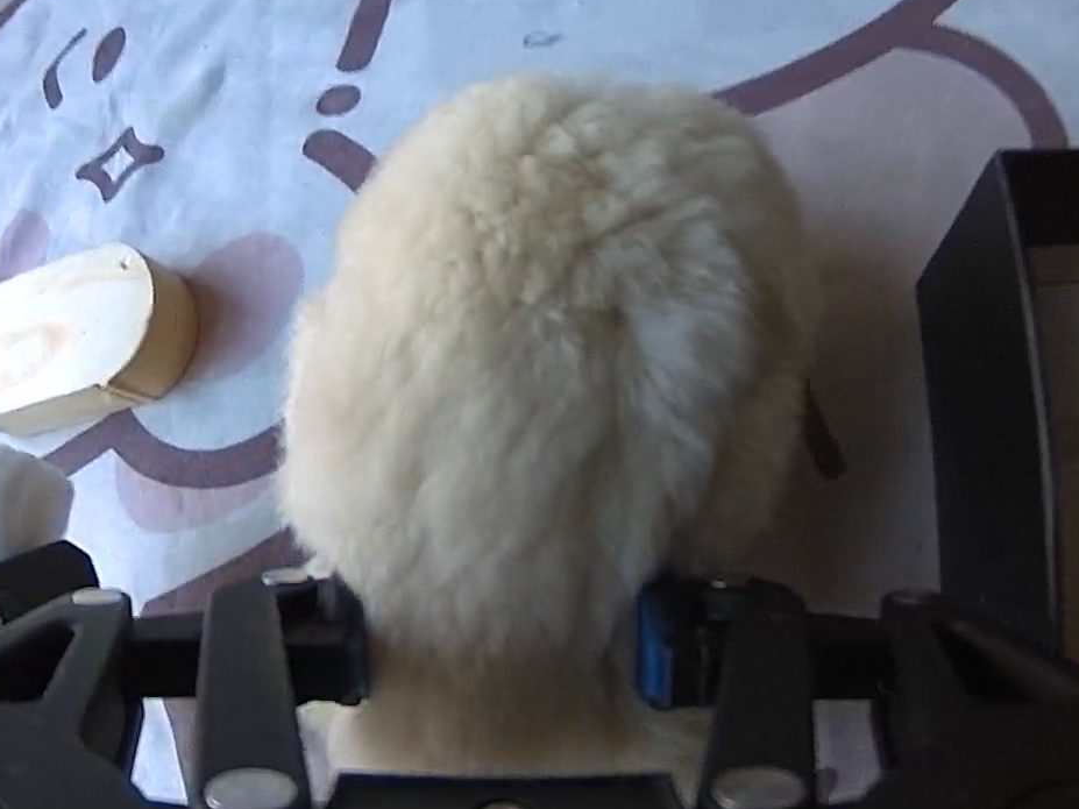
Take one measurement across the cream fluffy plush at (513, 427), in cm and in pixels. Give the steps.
True size ~ 7.5 cm
Edge pixels: (284, 408), (799, 451)
Apparent size = sqrt((799 - 284)**2 + (451 - 408)**2) = 517 px
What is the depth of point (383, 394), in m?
0.110
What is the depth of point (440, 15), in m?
0.260
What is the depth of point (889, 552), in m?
0.185
